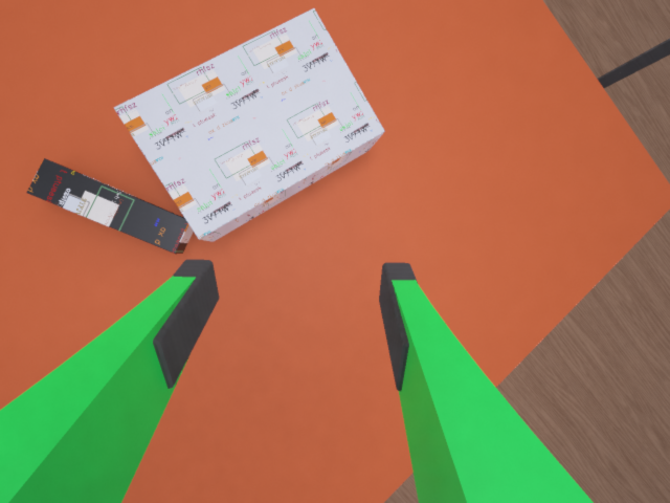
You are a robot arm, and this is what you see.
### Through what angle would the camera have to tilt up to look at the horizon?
81°.

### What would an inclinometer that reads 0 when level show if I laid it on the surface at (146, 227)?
0°.

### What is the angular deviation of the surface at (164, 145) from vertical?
90°.

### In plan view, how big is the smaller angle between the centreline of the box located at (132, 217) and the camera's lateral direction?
24°.

